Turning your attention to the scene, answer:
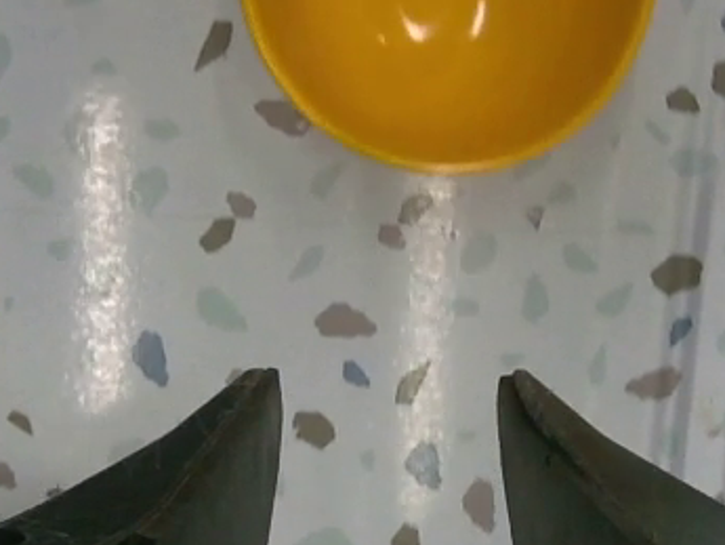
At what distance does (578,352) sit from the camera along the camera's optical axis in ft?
0.962

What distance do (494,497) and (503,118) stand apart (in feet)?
0.461

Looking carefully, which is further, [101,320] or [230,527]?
[101,320]

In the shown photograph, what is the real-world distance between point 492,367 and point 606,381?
4.3 cm

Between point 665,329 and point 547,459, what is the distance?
0.208 metres

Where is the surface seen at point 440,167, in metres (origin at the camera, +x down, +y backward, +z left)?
(-0.028, -0.219, -0.021)

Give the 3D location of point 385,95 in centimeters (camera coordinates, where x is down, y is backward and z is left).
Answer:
(-5.3, -25.0, -0.7)

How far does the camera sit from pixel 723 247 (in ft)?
0.956

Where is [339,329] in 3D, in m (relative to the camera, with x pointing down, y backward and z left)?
(0.020, -0.286, 0.008)

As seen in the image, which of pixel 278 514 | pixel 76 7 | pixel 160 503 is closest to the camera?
pixel 160 503

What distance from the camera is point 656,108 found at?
0.283 meters

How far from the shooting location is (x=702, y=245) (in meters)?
0.291

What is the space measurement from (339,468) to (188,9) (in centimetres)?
16.3

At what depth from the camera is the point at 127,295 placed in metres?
0.280

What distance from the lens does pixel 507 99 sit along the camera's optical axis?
0.243 m

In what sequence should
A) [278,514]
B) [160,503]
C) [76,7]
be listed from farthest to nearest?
[278,514] > [76,7] > [160,503]

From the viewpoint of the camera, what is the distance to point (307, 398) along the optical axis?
28.9 cm

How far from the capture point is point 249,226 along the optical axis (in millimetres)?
279

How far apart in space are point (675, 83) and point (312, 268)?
14.1 cm

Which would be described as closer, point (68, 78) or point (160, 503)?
point (160, 503)

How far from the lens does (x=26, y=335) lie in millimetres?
280

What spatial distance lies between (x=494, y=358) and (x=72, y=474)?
0.152m

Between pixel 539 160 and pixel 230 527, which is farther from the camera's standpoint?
pixel 539 160
